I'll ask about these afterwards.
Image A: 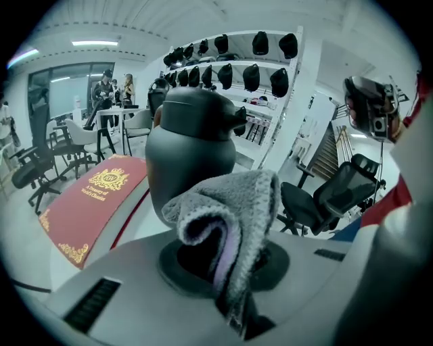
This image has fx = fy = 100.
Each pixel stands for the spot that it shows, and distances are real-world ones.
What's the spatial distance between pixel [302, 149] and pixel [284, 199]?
11.6 feet.
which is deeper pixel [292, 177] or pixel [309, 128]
Pixel [309, 128].
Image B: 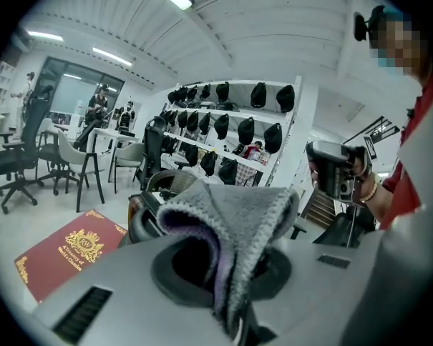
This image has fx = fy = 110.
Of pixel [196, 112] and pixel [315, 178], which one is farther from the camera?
Pixel [196, 112].
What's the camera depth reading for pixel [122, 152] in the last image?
3.7 feet.
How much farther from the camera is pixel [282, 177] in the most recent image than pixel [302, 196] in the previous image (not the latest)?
1.1 feet.
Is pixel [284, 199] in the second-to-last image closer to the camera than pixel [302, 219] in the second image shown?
Yes.
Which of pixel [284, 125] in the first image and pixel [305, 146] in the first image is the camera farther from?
Pixel [305, 146] in the first image.
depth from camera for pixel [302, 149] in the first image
10.0 feet.
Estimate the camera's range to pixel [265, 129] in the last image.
3.4 feet.
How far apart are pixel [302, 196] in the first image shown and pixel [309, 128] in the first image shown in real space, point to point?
13.1 feet.
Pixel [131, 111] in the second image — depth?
7.6 feet.
